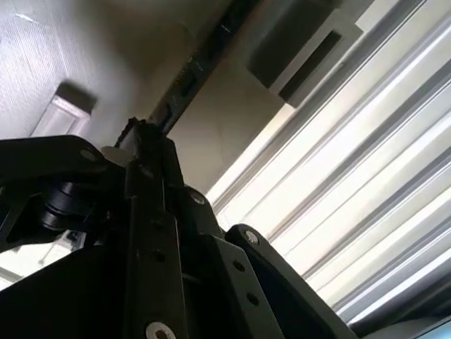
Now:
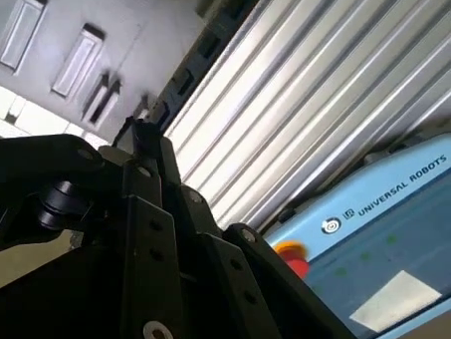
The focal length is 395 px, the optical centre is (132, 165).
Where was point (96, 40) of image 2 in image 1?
[78, 114]
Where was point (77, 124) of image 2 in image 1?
hidden
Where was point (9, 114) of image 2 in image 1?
out of view
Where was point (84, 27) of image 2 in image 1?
[58, 90]
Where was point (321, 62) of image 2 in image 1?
[435, 146]
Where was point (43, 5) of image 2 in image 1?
out of view
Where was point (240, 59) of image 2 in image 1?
[310, 139]
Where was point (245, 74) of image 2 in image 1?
[315, 161]
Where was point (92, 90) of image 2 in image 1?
hidden
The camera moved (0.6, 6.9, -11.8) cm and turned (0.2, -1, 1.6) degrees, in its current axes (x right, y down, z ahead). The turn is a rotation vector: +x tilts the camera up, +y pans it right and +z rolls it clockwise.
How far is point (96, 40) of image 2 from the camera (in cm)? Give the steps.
In image 1: (78, 114)
Lens distortion: small
With the camera's turn undone = (78, 114) rotated by (-0.2, 1, -1.6) degrees = (84, 117)
Shift in y = 117 − 40 = 77 px
Pixels from centre = 117 − 165 = -48 px
Depth = (focal length × move down − pixels from centre × move ahead) ÷ shift = (395 × 6.9 − (-48) × (-11.8)) ÷ 77 = (2725.5 − 566.4) ÷ 77 = 2159.1 ÷ 77 = 28.0 cm
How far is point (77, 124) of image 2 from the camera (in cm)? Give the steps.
In image 1: hidden, so can't triangulate
Depth by eye ≈ 32.6 cm
